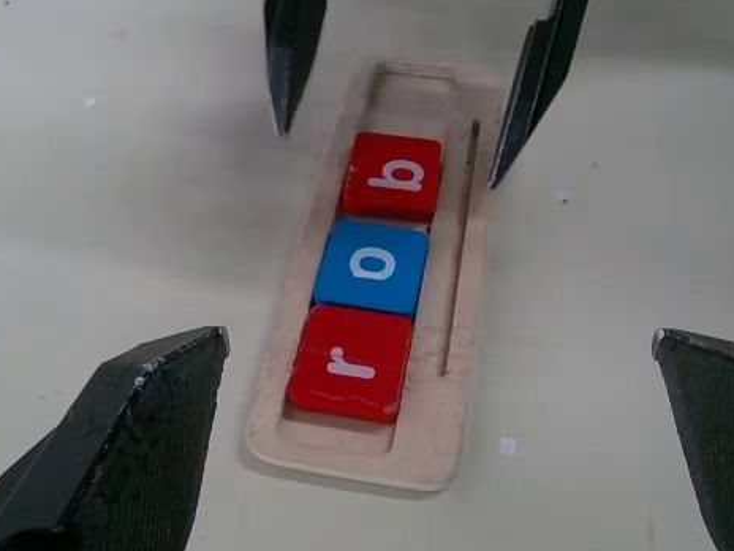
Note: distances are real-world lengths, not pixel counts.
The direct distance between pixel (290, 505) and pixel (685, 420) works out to 10.3 centimetres.
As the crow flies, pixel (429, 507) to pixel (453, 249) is 8.1 centimetres.
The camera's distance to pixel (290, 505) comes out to 15.9 centimetres.
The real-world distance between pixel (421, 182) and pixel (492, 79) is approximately 6.0 centimetres.
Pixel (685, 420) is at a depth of 9.1 centimetres.
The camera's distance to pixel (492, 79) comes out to 23.8 centimetres.
